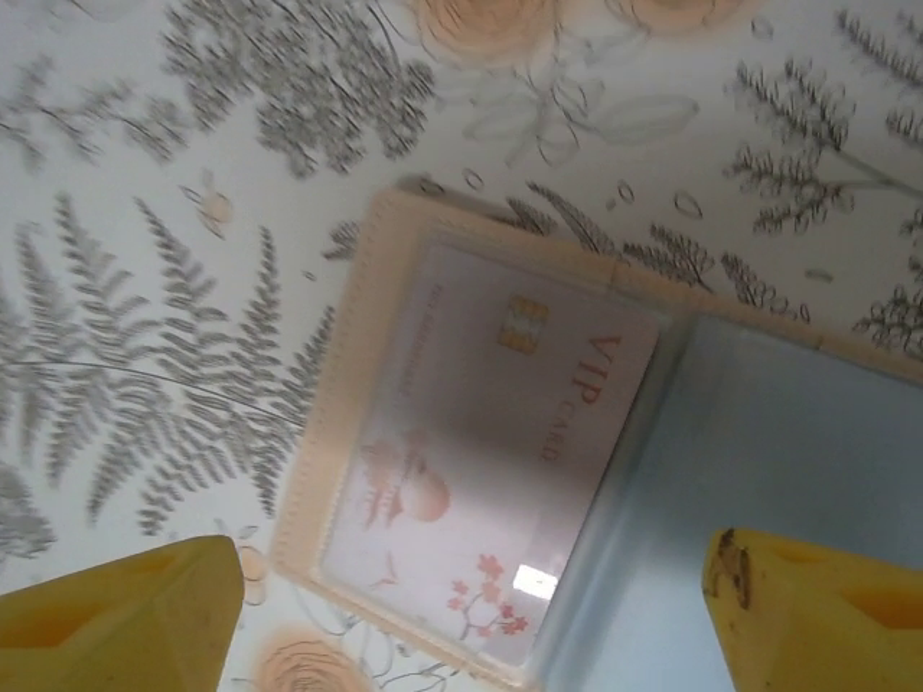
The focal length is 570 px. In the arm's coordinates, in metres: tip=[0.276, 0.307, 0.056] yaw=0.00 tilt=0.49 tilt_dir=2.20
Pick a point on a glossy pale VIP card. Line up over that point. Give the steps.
Glossy pale VIP card: at (476, 483)
Spot straight below the gripper: (516, 499)
Offset right in the image: about -0.009 m
Offset up in the image: about 0.002 m
Image right, in the arm's axes = (cos(yaw), sin(yaw)) = (cos(0.00), sin(0.00)) = (1.000, 0.000)
Image up, in the arm's axes = (-sin(yaw), cos(yaw)) = (0.000, 1.000)
Move = offset right * image right + offset up * image up = -0.009 * (1.000, 0.000) + 0.002 * (0.000, 1.000) = (-0.009, 0.002) m
Target = tip + move = (0.276, 0.307) + (-0.009, 0.002) = (0.267, 0.309) m
Distance to move = sqrt((-0.009)^2 + 0.002^2) = 0.009 m
Lined up already (within 0.02 m)? 0.009 < 0.02, so yes
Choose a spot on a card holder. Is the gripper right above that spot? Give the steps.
Card holder: at (765, 462)
Spot straight below the gripper: (516, 499)
Offset right in the image: about 0.050 m
Offset up in the image: about 0.011 m
Image right, in the arm's axes = (cos(yaw), sin(yaw)) = (cos(0.00), sin(0.00)) = (1.000, 0.000)
Image up, in the arm's axes = (-sin(yaw), cos(yaw)) = (0.000, 1.000)
Move = offset right * image right + offset up * image up = 0.050 * (1.000, 0.000) + 0.011 * (0.000, 1.000) = (0.050, 0.011) m
Target = tip + move = (0.276, 0.307) + (0.050, 0.011) = (0.326, 0.318) m
Distance to move = sqrt(0.050^2 + 0.011^2) = 0.051 m
Lined up (within 0.02 m)? 0.051 >= 0.02, so no
